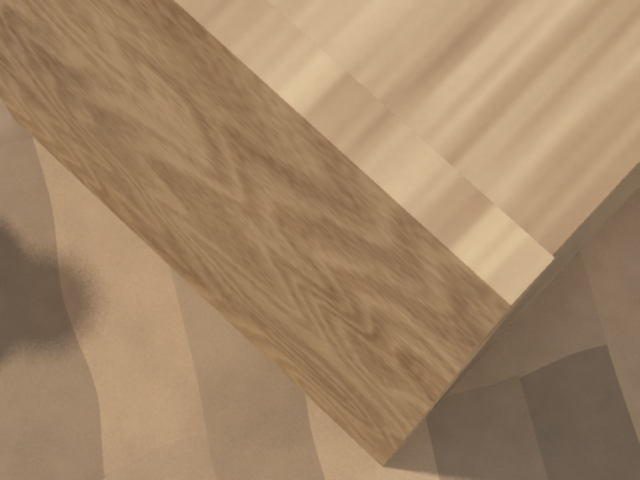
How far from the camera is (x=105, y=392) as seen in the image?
495mm

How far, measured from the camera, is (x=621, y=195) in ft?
1.652

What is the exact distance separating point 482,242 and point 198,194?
0.459ft

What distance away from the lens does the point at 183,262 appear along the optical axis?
0.460 meters

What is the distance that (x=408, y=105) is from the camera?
0.196 m

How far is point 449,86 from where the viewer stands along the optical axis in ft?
0.646

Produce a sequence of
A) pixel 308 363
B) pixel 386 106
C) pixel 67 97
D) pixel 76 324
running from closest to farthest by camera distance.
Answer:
pixel 386 106, pixel 67 97, pixel 308 363, pixel 76 324

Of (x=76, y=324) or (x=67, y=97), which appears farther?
(x=76, y=324)

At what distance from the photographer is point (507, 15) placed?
199 millimetres

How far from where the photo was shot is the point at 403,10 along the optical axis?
19.9 cm

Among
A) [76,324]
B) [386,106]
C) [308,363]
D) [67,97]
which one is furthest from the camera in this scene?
[76,324]

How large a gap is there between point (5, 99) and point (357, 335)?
0.725 feet

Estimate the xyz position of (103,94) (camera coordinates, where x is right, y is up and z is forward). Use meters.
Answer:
(-0.047, 0.032, 0.313)

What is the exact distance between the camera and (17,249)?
0.506 m

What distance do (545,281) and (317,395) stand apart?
0.300ft

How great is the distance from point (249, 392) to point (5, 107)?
0.136 metres

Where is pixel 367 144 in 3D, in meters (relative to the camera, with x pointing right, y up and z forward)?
(0.006, 0.013, 0.194)

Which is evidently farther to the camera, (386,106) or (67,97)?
(67,97)

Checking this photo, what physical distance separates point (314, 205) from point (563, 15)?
56 mm

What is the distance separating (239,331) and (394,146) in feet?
1.017

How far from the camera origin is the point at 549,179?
0.194 metres

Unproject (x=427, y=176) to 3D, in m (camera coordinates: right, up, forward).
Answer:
(0.015, 0.009, 0.194)
